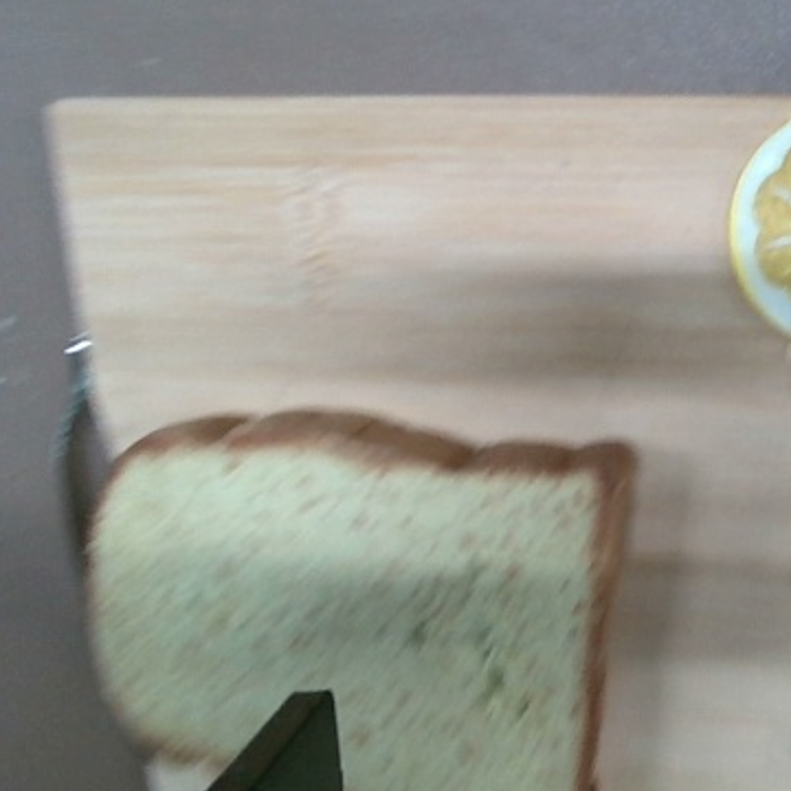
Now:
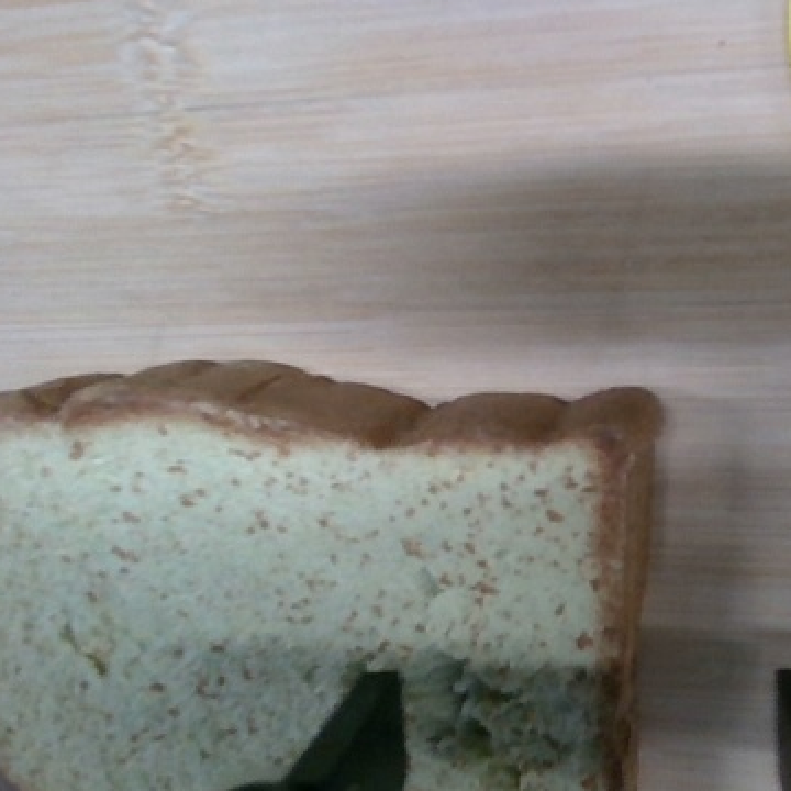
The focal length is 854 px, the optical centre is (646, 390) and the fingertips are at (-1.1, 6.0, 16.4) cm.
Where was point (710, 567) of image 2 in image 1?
[663, 565]
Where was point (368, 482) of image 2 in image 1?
[441, 495]
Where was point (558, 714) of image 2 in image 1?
[555, 661]
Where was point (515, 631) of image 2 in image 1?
[531, 602]
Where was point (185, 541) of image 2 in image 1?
[301, 534]
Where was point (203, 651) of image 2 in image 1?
[301, 615]
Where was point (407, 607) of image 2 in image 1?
[456, 585]
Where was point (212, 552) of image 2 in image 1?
[320, 542]
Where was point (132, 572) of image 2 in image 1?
[257, 555]
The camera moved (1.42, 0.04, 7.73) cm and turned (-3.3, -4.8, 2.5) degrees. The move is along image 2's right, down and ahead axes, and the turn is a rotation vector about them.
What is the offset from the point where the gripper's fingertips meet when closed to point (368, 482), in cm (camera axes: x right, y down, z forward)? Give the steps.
Match in image 1: (441, 495)
Lens distortion: small
Without the rotation = (441, 495) rotated by (3.3, 4.8, -2.5) degrees = (520, 451)
Shift in x = 520 - 368 = 152 px
Pixels from centre = 520 - 646 = -126 px
Depth = (focal length * move right - pixels from centre * move ahead) / shift = (854 * 1.42 - (-126) * 7.73) / 152 = (1212.68 - (-973.98)) / 152 = 2186.66 / 152 = 14.4 cm
Right of the camera = (x - centre x) * depth / focal length = (368 - 646) * 14.4 / 854 = -4.7 cm
Down from the camera = (y - centre y) * depth / focal length = (482 - 390) * 14.4 / 854 = 1.6 cm
Offset = (right, down, depth) - fingertips = (-4.7, 1.6, 14.4) - (-1.1, 6.0, 16.4) = (-3.6, -4.4, -2.0) cm
Between the fingers? no
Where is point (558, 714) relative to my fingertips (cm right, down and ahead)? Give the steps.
Match in image 1: (555, 661)
Lens distortion: small
Without the rotation = (555, 661) rotated by (3.3, 4.8, -2.5) degrees = (638, 609)
Shift in y = 609 - 714 = -105 px
Pixels from centre = 609 - 390 = 219 px
Depth = (focal length * move down - pixels from centre * move ahead) / shift = (854 * 0.04 - 219 * 7.73) / (-105) = (34.16 - 1692.87) / (-105) = -1658.71 / (-105) = 15.8 cm
Right of the camera = (x - centre x) * depth / focal length = (558 - 646) * 15.8 / 854 = -1.6 cm
Down from the camera = (y - centre y) * depth / focal length = (714 - 390) * 15.8 / 854 = 6.0 cm
Offset = (right, down, depth) - fingertips = (-1.6, 6.0, 15.8) - (-1.1, 6.0, 16.4) = (-0.5, 0.0, -0.6) cm
Between the fingers? yes
